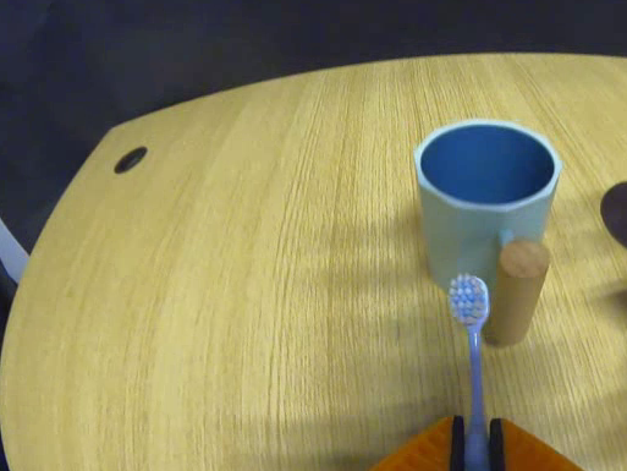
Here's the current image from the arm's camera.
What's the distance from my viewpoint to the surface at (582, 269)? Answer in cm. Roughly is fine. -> 19 centimetres.
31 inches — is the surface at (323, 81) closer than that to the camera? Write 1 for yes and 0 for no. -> 1
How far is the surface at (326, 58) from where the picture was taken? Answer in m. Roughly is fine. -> 0.46 metres.
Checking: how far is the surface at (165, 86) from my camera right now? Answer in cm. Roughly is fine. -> 50 centimetres.
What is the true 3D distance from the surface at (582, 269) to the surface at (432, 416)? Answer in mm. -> 134 millimetres.
